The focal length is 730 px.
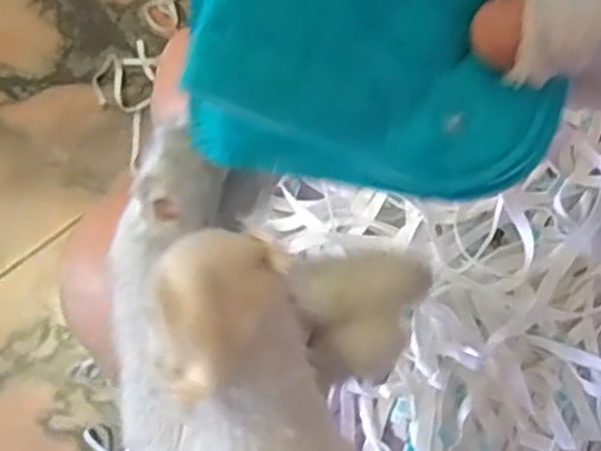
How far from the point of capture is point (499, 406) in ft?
1.15

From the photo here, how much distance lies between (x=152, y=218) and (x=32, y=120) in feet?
2.49

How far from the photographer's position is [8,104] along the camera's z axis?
36.20 inches

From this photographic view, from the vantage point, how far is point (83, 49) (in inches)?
36.02

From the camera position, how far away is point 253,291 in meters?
0.14

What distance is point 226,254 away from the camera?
0.14m

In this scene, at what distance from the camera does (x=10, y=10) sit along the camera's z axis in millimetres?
943

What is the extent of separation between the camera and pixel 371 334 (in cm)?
22.6

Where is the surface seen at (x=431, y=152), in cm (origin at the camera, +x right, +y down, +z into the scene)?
(3.5, -1.9, 19.0)

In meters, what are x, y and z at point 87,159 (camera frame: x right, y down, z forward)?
(-0.238, -0.080, 0.896)

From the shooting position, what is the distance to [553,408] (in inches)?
13.67

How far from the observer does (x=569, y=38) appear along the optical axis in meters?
0.19

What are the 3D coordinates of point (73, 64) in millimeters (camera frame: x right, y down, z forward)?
(-261, -194, 916)
